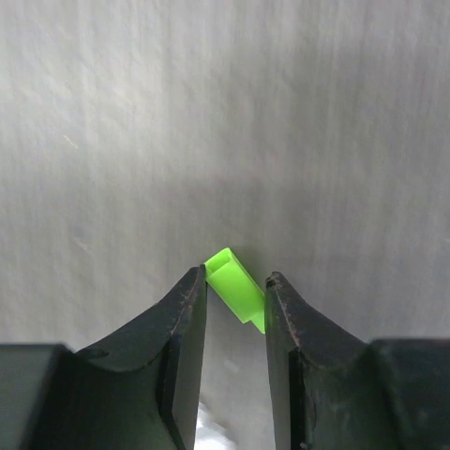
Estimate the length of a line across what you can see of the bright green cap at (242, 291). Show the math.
Real size: about 1.3 cm
Edge pixels: (226, 304), (254, 282)
Apparent size = sqrt((254 - 226)^2 + (304 - 282)^2) = 36 px
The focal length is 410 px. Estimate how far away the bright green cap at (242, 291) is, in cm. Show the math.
Distance = focal length * real size / apparent size = 410 * 1.3 / 36 = 14.8 cm
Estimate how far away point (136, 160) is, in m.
0.14
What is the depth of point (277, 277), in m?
0.14
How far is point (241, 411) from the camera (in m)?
0.17
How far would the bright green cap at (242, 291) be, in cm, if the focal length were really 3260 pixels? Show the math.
Distance = focal length * real size / apparent size = 3260 * 1.3 / 36 = 117.7 cm
